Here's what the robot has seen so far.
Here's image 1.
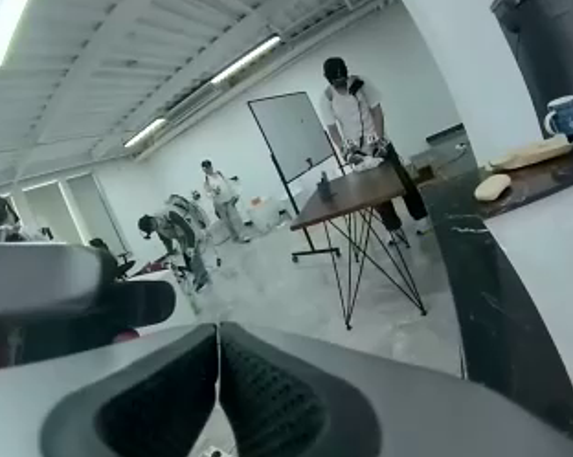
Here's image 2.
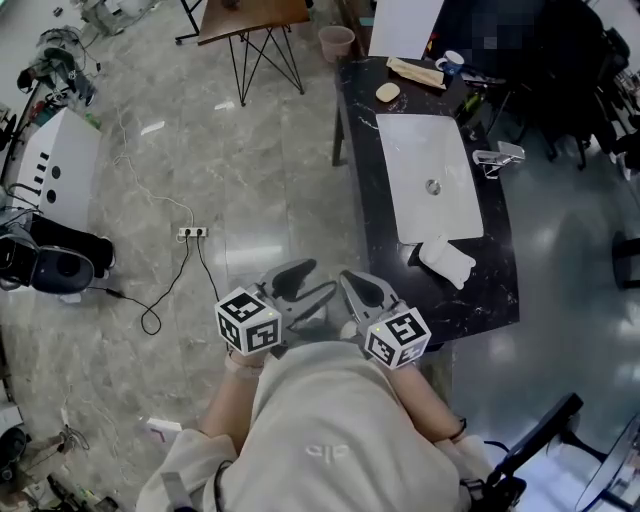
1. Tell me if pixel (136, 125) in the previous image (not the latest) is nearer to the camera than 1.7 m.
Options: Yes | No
No
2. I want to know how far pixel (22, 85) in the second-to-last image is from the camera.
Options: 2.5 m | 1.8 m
1.8 m
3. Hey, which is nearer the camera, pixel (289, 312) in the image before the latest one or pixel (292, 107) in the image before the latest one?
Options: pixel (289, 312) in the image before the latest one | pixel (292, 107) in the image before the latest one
pixel (289, 312) in the image before the latest one
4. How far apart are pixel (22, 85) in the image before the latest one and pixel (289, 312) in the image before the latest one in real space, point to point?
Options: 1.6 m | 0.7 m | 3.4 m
3.4 m
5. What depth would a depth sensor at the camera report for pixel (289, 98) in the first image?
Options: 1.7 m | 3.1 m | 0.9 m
3.1 m
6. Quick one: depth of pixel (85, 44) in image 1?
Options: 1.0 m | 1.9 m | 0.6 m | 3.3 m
1.9 m
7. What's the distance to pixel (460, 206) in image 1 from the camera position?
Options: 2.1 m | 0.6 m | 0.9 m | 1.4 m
0.6 m
